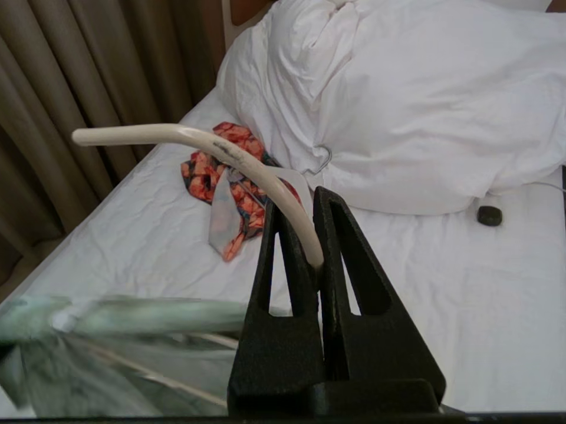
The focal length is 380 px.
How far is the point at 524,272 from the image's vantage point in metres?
0.891

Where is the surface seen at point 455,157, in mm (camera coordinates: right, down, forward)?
(406, -129, 897)

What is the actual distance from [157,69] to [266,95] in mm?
1042

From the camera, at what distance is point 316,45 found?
956mm

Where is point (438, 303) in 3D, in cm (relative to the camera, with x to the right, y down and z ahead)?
(34.5, 20.3, 84.2)

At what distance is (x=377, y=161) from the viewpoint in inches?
36.46

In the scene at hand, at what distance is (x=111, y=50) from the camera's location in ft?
5.494

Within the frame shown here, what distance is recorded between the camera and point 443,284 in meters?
0.873

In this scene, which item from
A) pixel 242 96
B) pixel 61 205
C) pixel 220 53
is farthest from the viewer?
pixel 220 53

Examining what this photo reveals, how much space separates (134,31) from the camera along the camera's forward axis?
178.0 centimetres

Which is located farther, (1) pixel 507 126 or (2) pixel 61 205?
(2) pixel 61 205

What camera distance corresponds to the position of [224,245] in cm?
96.0

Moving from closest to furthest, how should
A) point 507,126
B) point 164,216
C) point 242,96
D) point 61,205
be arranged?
point 507,126, point 164,216, point 242,96, point 61,205

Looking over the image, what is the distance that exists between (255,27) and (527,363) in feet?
3.899

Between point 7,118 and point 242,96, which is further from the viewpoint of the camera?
point 7,118

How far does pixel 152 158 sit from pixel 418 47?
0.835 m

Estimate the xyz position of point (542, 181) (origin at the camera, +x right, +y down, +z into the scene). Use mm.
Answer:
(739, -88, 1080)

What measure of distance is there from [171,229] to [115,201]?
0.211 metres

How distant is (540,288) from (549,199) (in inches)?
12.14

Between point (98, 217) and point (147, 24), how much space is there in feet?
3.780

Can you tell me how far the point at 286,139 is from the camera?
105.6cm

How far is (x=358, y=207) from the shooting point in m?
1.015
